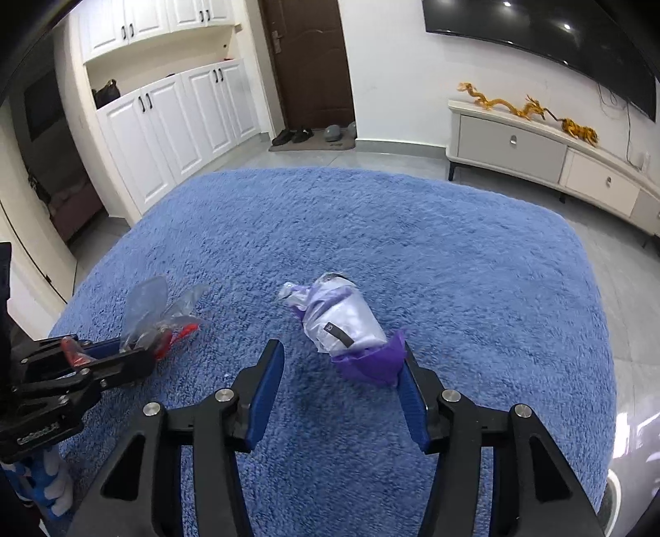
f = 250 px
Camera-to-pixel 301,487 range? Approximately 8.8 cm
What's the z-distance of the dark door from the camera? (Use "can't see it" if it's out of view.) Approximately 162.9 cm
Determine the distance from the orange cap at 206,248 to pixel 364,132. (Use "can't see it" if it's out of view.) can't see it
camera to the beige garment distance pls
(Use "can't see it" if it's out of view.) can't see it
